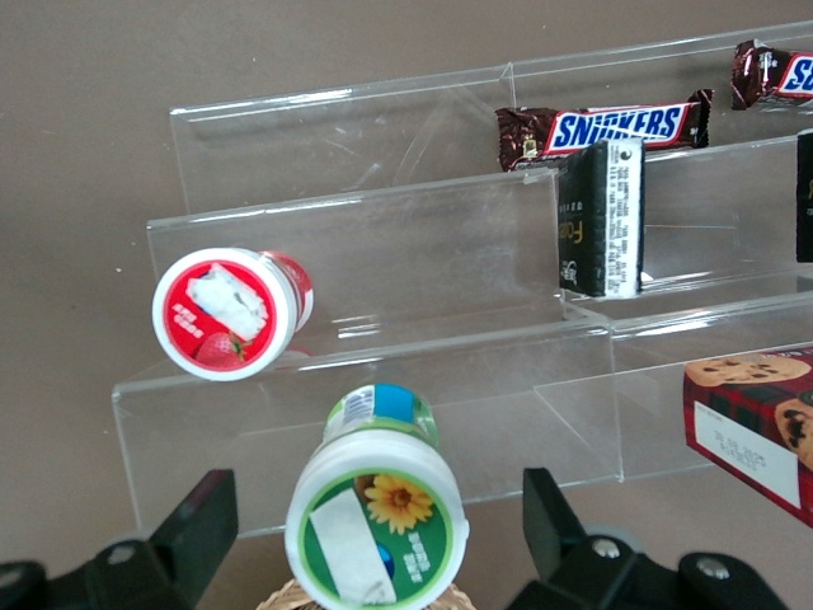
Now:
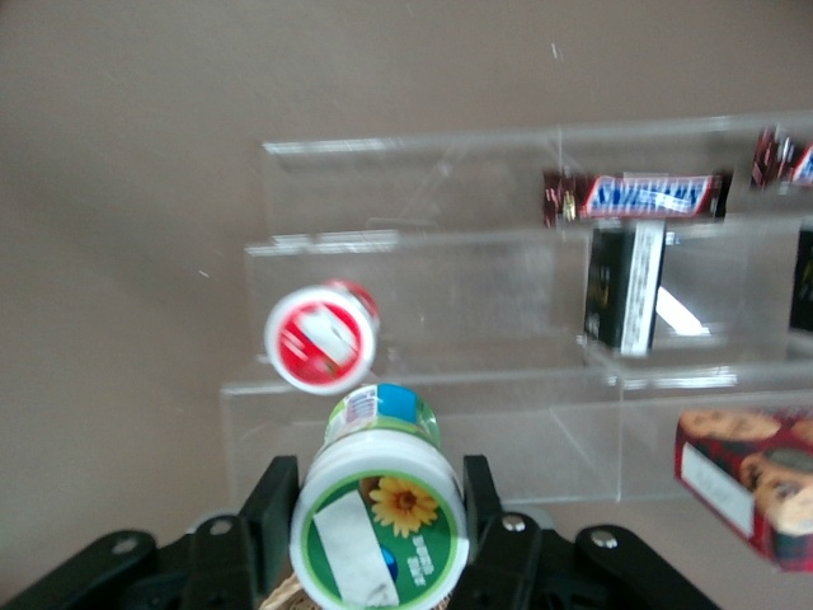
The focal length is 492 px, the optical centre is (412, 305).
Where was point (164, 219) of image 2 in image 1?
[61, 208]
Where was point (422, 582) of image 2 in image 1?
moved
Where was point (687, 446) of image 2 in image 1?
[698, 406]
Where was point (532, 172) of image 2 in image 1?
[485, 115]
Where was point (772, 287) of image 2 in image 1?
[767, 223]
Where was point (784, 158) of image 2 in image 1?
[767, 69]
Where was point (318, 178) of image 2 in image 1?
[238, 144]
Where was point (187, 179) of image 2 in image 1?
[84, 159]
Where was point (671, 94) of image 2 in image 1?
[632, 15]
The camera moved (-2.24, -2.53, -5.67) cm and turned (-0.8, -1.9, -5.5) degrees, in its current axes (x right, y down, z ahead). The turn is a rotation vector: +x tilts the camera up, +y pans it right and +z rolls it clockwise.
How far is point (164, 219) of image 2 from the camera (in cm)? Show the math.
Same point in image 1: (61, 208)
Lens distortion: small
Corrected for the turn = (61, 208) rotated by (0.8, 1.9, 5.5) degrees = (95, 171)
Shift in x = 95 - 164 = -69 px
Pixels from centre = 95 - 412 = -317 px
Depth = (focal length * move right - pixels from centre * move ahead) / shift = (492 * (-2.24) - (-317) * (-5.67)) / (-69) = (-1102.08 - 1797.39) / (-69) = -2899.47 / (-69) = 42.0 cm
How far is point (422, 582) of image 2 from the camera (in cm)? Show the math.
Same point in image 1: it moved, so can't triangulate
Depth ≈ 14.3 cm
